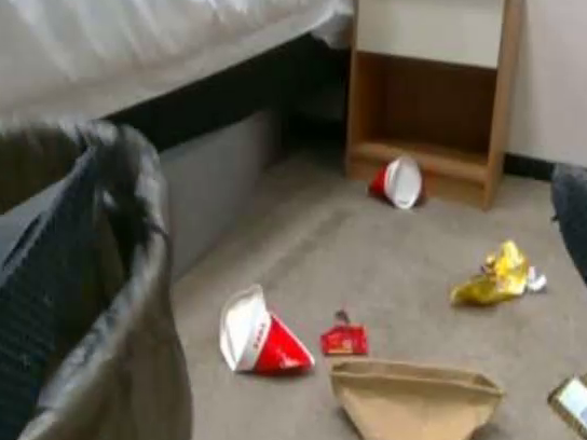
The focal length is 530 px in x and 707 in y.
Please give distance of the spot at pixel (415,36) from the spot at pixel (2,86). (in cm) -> Roughly 91.0 cm.
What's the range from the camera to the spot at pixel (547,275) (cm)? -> Somewhere near 100.3 cm.
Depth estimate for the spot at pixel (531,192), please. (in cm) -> It's about 135.4 cm away.
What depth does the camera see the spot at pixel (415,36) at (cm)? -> Depth: 121.1 cm.
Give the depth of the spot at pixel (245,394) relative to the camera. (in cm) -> Its depth is about 70.6 cm.
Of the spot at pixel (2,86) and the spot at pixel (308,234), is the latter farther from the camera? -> yes
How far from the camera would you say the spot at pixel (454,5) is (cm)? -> 115.1 cm.
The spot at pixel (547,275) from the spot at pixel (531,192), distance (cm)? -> roughly 39.8 cm
